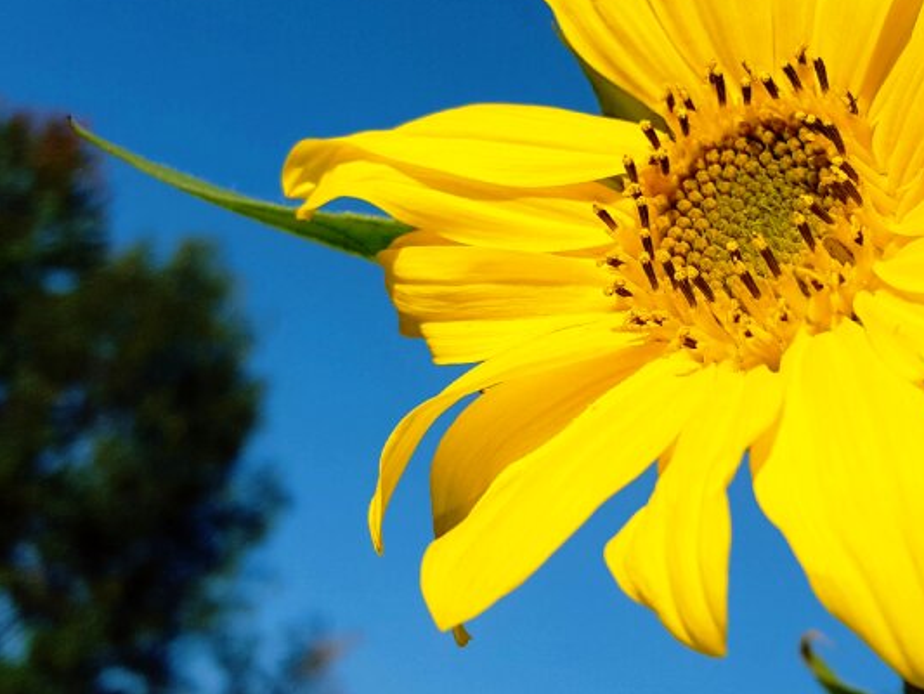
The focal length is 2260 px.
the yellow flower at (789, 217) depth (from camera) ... 11 inches.
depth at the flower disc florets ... 11 inches.
